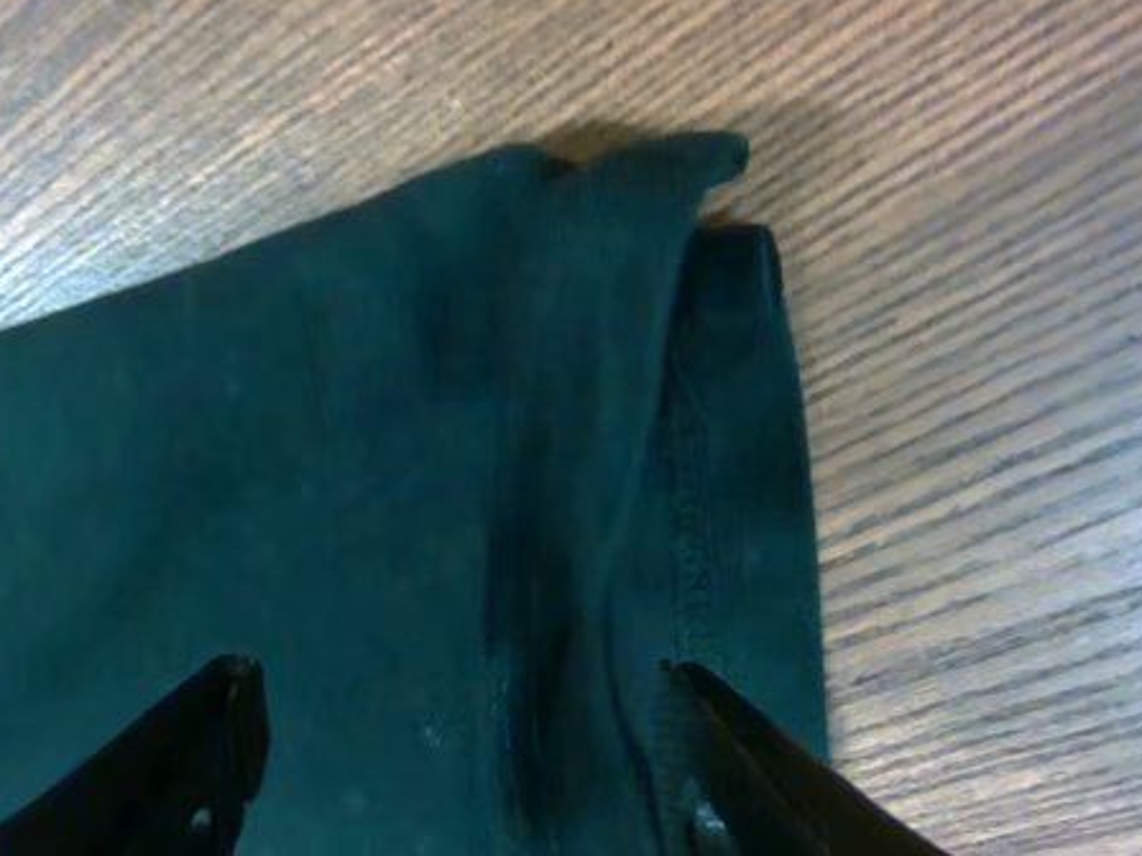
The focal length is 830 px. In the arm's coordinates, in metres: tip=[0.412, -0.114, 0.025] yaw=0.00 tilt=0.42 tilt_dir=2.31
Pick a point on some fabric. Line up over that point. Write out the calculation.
Fabric: at (394, 458)
Where the gripper would land: (522, 592)
Error right in the image ≈ -0.021 m
Error up in the image ≈ 0.020 m
Image right, in the arm's axes = (cos(yaw), sin(yaw)) = (cos(0.00), sin(0.00)) = (1.000, 0.000)
Image up, in the arm's axes = (-sin(yaw), cos(yaw)) = (0.000, 1.000)
Move = error right × image right + error up × image up = -0.021 × (1.000, 0.000) + 0.020 × (0.000, 1.000) = (-0.021, 0.020) m
New position = tip + move = (0.412, -0.114) + (-0.021, 0.020) = (0.391, -0.094) m
Length of the move = √((-0.021)² + 0.020²) = 0.029 m
Lined up to begin with (within 0.02 m)? 0.029 ≥ 0.02, so no
